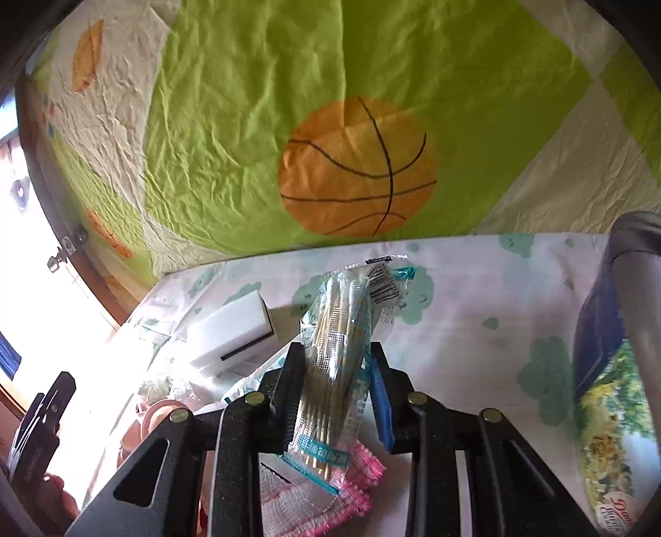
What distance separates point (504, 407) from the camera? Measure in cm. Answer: About 11.0 cm from the camera.
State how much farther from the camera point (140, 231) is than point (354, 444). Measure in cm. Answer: Roughly 24.3 cm farther from the camera.
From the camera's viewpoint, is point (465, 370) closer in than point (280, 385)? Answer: No.
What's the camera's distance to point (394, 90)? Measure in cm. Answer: The depth is 13.8 cm.
